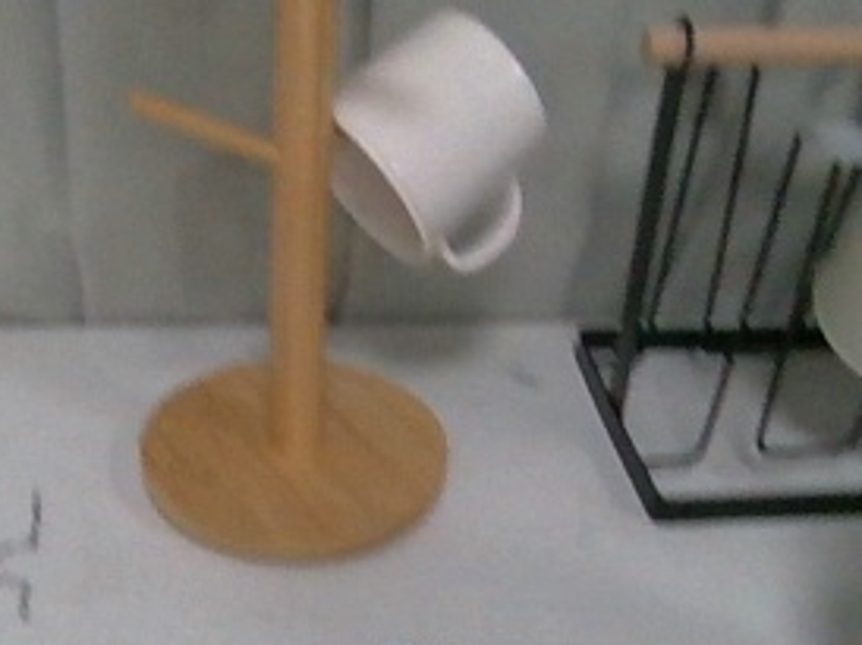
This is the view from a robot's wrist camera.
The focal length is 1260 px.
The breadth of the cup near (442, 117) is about 0.080m.
